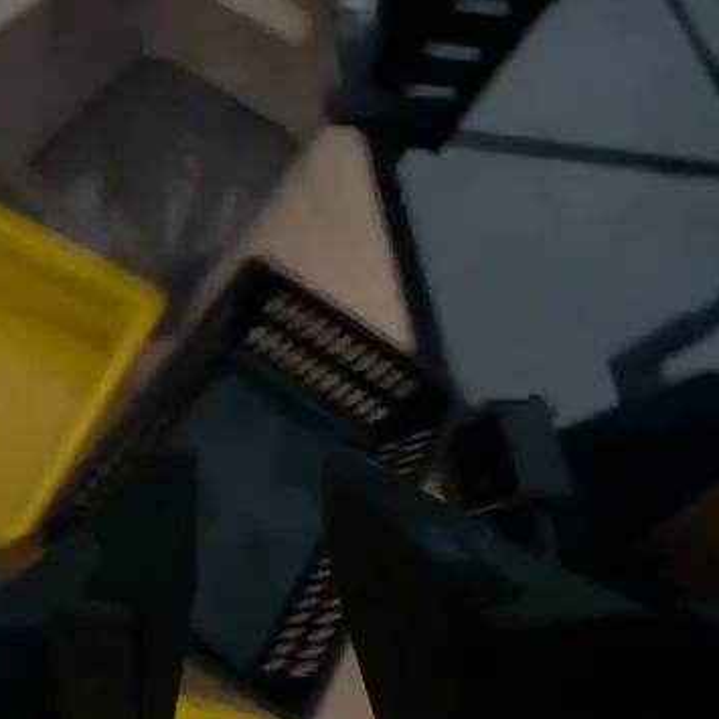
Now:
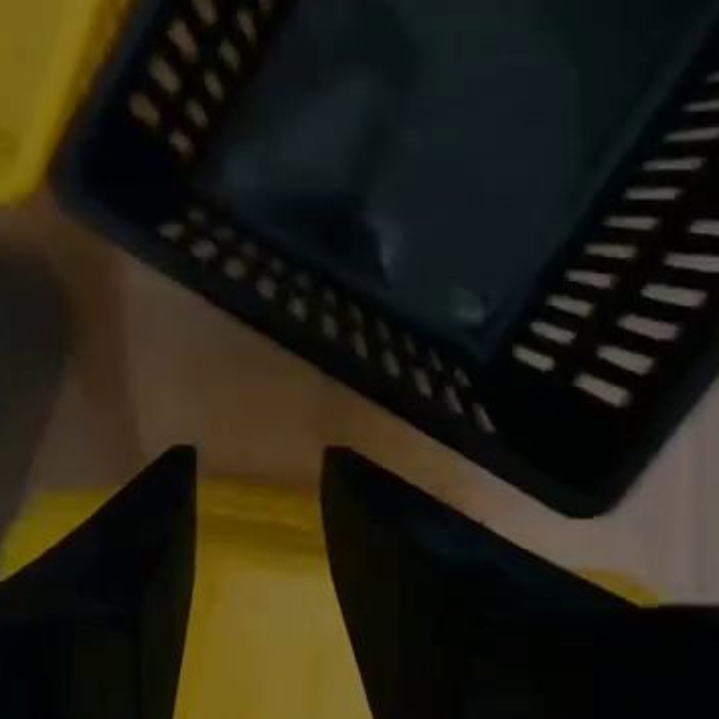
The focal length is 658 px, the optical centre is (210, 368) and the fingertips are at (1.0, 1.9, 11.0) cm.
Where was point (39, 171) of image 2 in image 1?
[31, 525]
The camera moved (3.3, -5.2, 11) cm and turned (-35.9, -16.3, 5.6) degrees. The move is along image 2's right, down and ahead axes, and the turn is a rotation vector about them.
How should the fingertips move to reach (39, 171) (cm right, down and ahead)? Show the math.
In image 1: (31, 525)
Lens distortion: small
Without the rotation = (31, 525) rotated by (35.9, 16.3, -5.6) degrees = (220, 103)
Shift in x = 220 − 39 = 181 px
Pixels from centre = 220 − 210 = 10 px
Depth = (focal length × move right − pixels from centre × move ahead) / shift = (658 × 3.3 − 10 × 11) / 181 = (2171.4 − 110) / 181 = 2061.4 / 181 = 11.4 cm
Right of the camera = (x − centre x) × depth / focal length = (39 − 210) × 11.4 / 658 = -3.0 cm
Down from the camera = (y − centre y) × depth / focal length = (171 − 368) × 11.4 / 658 = -3.4 cm
From the fingertips = (right, down, depth) − fingertips = (-3.0, -3.4, 11.4) − (1.0, 1.9, 11.0) = (-4.0, -5.3, 0.4) cm
If I closed now, would that point be between the fingertips? no
